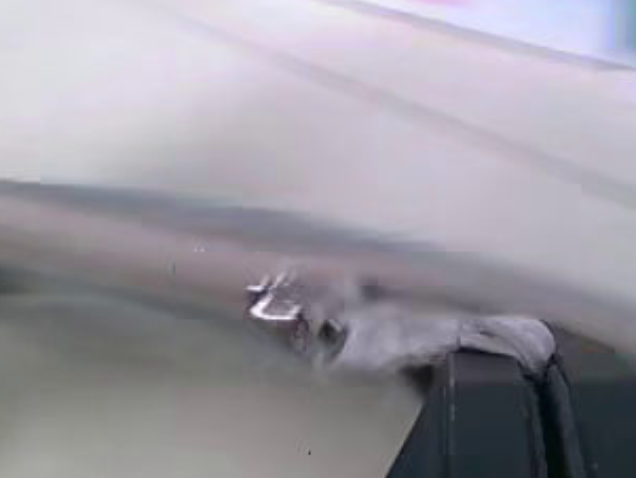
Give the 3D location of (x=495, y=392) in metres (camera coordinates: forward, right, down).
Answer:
(0.074, 0.016, 0.014)

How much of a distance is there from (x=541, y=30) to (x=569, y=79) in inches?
1.09

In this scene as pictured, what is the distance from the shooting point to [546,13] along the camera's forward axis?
0.339 meters

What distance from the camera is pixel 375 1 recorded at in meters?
0.380

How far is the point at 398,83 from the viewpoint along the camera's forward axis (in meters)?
0.342

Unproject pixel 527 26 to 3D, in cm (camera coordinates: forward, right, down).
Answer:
(34.6, 8.8, -8.9)

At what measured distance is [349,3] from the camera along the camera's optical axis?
1.273ft

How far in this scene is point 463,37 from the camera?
359 mm

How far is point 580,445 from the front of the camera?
66 mm

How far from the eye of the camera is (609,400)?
0.071 metres

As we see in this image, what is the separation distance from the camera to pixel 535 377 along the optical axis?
0.255ft

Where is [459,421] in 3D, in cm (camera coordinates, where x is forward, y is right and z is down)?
(7.0, 1.2, 1.6)

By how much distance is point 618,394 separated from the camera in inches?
2.83
